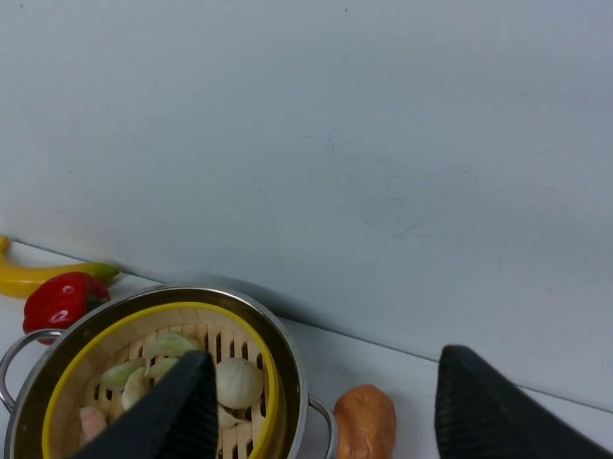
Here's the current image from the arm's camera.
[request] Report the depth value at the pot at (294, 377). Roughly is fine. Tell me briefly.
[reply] I'd say 55 cm.
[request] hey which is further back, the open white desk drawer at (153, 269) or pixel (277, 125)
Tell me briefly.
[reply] I can't tell, because I don't see any open white desk drawer.
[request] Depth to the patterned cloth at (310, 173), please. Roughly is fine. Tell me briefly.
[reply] I'd need a view that shows the patterned cloth, and this one doesn't.
